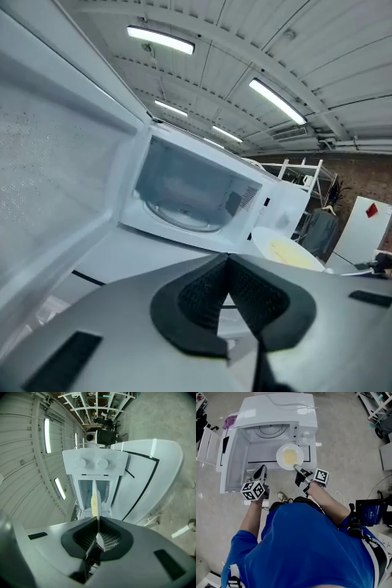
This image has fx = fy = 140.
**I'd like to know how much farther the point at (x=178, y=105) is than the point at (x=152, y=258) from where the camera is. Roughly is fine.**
363 cm

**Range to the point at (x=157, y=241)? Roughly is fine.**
32 cm

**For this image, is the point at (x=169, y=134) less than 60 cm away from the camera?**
yes

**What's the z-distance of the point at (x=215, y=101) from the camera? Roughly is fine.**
298 cm

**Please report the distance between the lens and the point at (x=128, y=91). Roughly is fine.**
14 cm

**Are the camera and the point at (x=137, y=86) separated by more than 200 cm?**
yes

